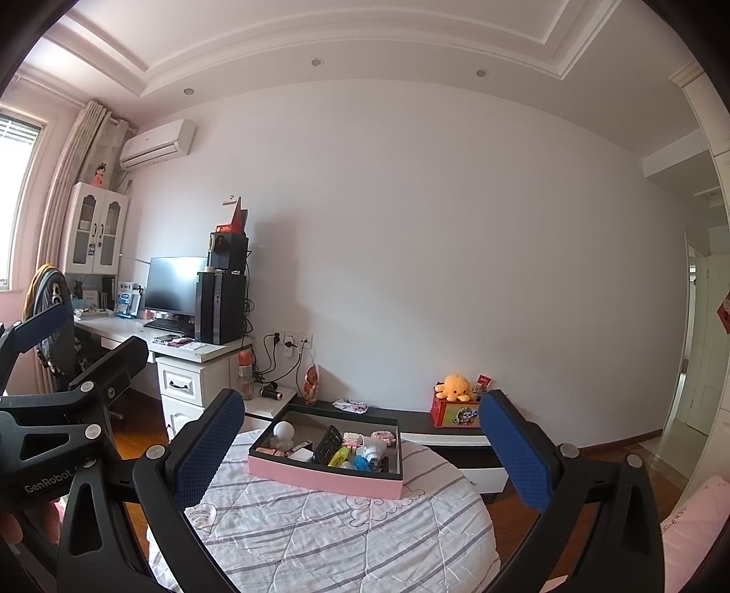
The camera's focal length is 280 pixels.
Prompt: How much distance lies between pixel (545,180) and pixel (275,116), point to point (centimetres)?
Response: Somewhere around 193.6 cm.

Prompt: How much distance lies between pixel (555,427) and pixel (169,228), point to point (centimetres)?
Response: Somewhere around 315.4 cm.

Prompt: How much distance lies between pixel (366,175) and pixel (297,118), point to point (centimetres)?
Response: Somewhere around 69.6 cm.

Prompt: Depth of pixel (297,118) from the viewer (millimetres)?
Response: That's 1573 mm.

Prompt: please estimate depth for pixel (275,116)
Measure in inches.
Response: Roughly 62.4 in.

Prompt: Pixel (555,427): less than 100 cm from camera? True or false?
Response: false

